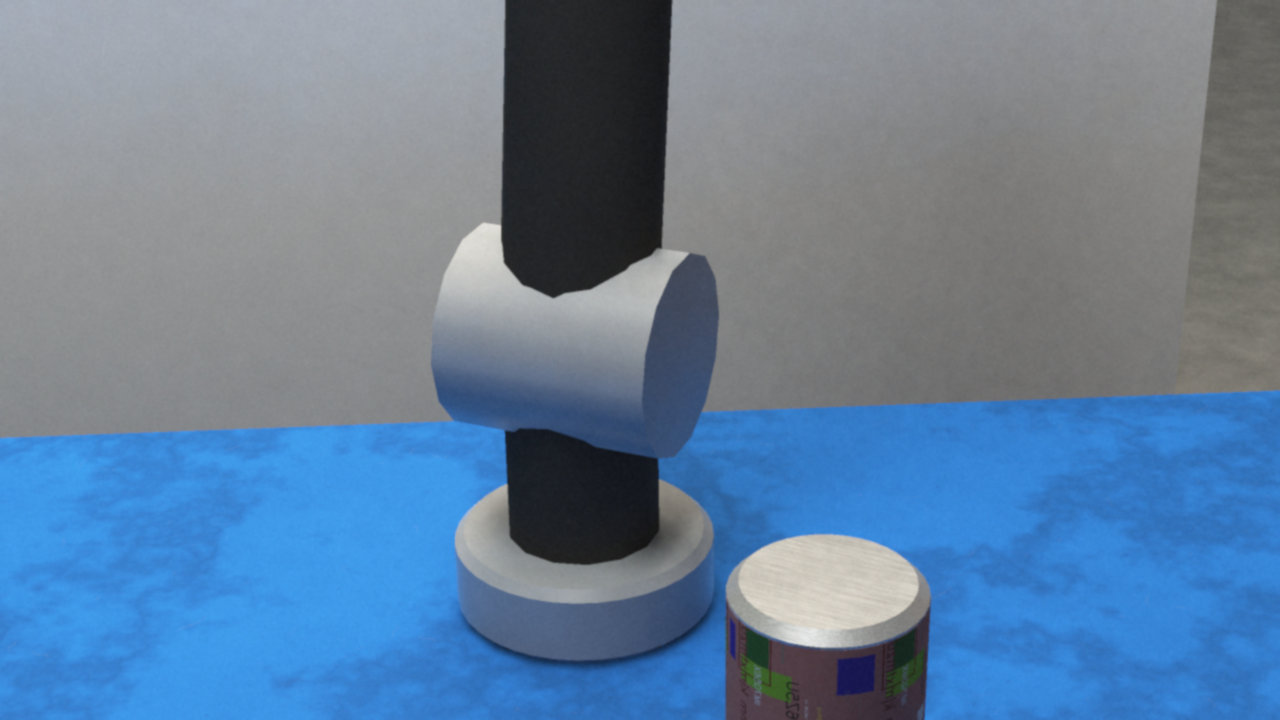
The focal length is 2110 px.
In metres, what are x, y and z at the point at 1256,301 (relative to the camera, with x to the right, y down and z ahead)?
(0.914, -0.087, 3.124)

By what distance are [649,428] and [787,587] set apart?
14.8 cm

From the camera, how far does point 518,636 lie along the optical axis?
0.853 meters

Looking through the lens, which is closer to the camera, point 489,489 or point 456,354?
point 456,354

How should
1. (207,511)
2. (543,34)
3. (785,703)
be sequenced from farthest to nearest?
(207,511)
(543,34)
(785,703)

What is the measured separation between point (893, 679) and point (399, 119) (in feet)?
2.290

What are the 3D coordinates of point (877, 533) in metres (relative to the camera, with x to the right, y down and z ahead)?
(0.106, 0.078, 0.944)

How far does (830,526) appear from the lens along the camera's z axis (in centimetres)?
95.0

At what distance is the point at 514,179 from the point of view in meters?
0.809

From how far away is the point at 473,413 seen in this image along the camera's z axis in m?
0.841

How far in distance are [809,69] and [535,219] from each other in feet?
1.664

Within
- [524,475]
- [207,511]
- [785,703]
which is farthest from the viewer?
[207,511]

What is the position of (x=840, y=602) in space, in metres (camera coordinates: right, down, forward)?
(0.064, 0.077, 0.668)

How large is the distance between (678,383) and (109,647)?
262 mm

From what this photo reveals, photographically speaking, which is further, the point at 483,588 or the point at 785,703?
the point at 483,588

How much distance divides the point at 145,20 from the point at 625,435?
565 mm

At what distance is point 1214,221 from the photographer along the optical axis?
3407 mm

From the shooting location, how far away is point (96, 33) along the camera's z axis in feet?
4.082

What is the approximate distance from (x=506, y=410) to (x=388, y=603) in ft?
0.399

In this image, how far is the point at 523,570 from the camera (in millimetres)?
854

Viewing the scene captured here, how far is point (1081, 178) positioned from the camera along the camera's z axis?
1316 millimetres

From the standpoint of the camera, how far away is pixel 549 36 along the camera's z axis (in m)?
0.781
